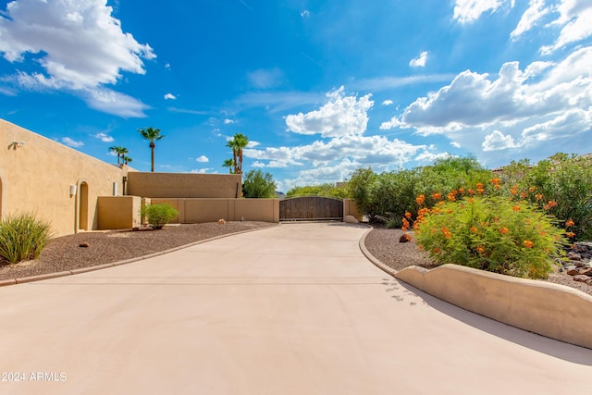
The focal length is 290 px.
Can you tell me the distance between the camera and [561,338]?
3.37m

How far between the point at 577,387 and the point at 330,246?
795 centimetres

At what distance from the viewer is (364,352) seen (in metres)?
3.06

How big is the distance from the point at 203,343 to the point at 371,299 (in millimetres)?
2773

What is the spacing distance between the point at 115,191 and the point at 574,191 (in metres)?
21.0

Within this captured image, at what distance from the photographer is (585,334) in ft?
10.6

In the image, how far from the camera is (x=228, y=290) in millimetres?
5195

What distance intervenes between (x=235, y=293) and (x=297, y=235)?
8.81m

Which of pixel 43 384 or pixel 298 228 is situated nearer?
pixel 43 384

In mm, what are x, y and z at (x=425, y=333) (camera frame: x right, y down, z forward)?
(1607, 1682, 3547)

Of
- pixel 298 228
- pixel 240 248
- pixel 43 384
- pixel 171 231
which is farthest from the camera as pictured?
pixel 298 228

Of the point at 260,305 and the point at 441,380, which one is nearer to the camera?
the point at 441,380

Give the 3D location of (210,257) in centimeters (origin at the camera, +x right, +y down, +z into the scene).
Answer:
(-242, 170, 811)

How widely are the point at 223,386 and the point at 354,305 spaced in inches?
98.2

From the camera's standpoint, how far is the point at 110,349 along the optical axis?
307 cm

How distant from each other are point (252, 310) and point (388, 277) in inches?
126

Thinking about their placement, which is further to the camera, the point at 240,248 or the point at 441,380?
the point at 240,248

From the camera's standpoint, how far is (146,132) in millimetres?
34594

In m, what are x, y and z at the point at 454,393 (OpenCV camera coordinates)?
(1.35, 1.66, 2.43)

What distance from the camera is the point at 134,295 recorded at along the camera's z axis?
15.8 ft

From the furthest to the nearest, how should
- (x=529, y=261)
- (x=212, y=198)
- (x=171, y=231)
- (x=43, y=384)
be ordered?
(x=212, y=198) > (x=171, y=231) > (x=529, y=261) > (x=43, y=384)

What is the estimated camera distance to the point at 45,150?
10.3m

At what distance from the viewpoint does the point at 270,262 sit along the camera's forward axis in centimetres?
759
